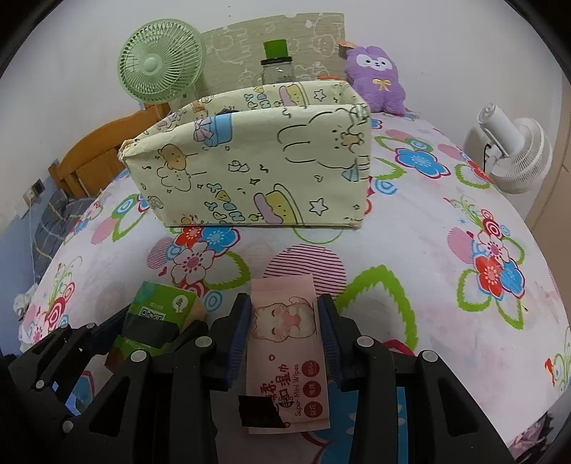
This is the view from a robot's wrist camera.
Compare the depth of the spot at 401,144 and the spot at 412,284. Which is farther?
the spot at 401,144
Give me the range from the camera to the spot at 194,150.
131 mm
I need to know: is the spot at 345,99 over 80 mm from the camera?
yes
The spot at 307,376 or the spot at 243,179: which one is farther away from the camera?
the spot at 243,179
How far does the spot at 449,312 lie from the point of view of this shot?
110 mm
